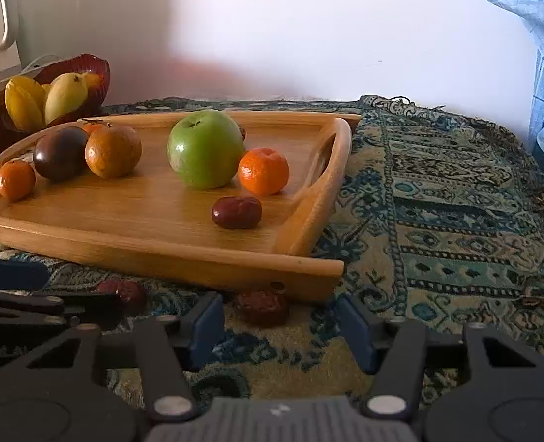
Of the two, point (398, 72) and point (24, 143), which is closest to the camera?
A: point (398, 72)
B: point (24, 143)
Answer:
B
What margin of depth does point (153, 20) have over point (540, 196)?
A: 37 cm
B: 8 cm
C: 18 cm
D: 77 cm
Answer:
A
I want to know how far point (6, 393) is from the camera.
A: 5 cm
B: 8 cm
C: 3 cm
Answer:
A
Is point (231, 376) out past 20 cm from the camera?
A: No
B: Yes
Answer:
A
